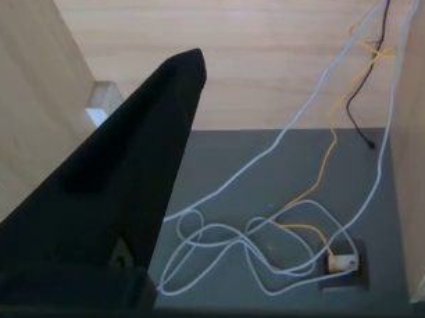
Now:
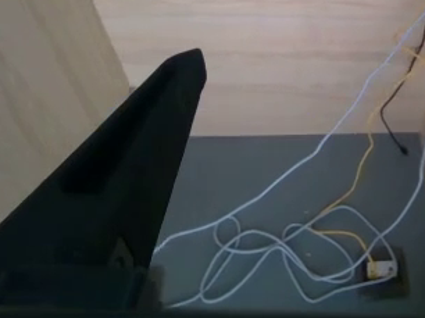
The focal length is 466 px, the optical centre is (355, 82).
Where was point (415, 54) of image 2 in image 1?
[375, 48]
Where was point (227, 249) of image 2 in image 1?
[188, 242]
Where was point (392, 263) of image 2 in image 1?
[353, 256]
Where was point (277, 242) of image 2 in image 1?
[239, 235]
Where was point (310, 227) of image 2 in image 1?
[273, 220]
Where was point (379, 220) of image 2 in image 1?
[342, 213]
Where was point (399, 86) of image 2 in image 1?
[363, 81]
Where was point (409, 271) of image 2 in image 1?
[369, 264]
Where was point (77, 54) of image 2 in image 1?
[31, 46]
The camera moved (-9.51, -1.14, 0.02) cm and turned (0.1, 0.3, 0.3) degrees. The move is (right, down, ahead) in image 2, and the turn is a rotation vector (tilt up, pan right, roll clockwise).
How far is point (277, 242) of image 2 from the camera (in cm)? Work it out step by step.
In image 1: (239, 235)
Lens distortion: small
Corrected for the turn = (239, 235) rotated by (-0.1, -0.3, -0.3) degrees = (237, 237)
Shift in x = 237 − 277 = -40 px
Pixels from centre = 237 − 355 = -118 px
Depth = (focal length × move right − pixels from centre × move ahead) / shift = (466 × (-9.51) − (-118) × 0.02) / (-40) = (-4431.66 − (-2.36)) / (-40) = -4429.3 / (-40) = 110.7 cm
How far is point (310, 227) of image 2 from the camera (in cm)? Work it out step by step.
In image 1: (273, 220)
Lens distortion: small
Corrected for the turn = (273, 220) rotated by (-0.1, -0.3, -0.3) degrees = (271, 221)
Shift in x = 271 − 310 = -39 px
Pixels from centre = 271 − 355 = -84 px
Depth = (focal length × move right − pixels from centre × move ahead) / shift = (466 × (-9.51) − (-84) × 0.02) / (-39) = (-4431.66 − (-1.68)) / (-39) = -4429.98 / (-39) = 113.6 cm
